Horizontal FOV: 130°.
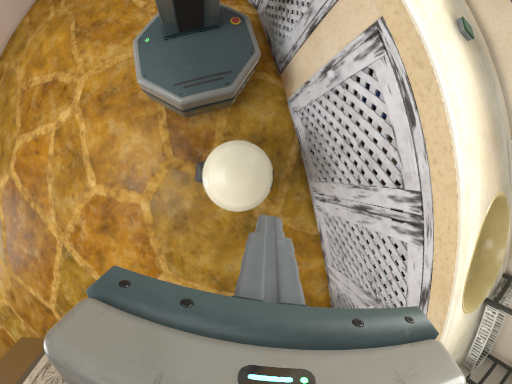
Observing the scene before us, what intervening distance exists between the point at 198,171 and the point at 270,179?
252mm

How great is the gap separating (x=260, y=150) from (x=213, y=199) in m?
0.24

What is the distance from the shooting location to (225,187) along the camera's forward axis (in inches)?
29.43

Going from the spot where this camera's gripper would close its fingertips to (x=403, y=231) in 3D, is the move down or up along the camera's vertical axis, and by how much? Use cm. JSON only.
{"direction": "down", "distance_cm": 8.5}

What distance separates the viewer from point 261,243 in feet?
0.47

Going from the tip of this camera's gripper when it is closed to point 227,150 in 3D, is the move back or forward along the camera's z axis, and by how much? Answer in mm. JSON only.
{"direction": "forward", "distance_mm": 542}

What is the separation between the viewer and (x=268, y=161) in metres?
0.79

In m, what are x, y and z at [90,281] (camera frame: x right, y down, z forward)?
(-0.986, 0.533, 1.018)

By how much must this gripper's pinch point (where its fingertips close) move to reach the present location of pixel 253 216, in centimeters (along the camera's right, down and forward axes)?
(-2.4, 9.5, 96.4)

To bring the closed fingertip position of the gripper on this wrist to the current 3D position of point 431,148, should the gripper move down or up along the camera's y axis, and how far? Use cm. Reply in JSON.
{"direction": "up", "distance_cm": 13.4}

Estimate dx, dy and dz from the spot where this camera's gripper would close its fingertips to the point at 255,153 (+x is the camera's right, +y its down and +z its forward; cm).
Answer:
(-1.3, -16.5, 56.1)

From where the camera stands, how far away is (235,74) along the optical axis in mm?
840

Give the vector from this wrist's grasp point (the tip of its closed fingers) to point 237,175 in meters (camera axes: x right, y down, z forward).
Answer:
(-0.073, -0.088, 0.542)

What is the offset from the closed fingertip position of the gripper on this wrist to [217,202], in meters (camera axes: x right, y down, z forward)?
(-0.143, 0.003, 0.562)

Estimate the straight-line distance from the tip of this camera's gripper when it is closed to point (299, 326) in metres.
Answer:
0.14

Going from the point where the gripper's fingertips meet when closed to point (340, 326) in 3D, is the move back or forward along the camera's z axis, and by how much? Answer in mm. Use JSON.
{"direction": "back", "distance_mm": 143}

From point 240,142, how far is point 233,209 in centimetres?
23.3

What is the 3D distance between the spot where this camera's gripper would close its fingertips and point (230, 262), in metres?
1.03

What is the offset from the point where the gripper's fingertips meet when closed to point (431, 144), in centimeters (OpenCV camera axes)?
(39.5, -14.3, 19.9)

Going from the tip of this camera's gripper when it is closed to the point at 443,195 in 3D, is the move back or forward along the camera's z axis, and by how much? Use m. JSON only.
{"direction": "forward", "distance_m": 0.197}
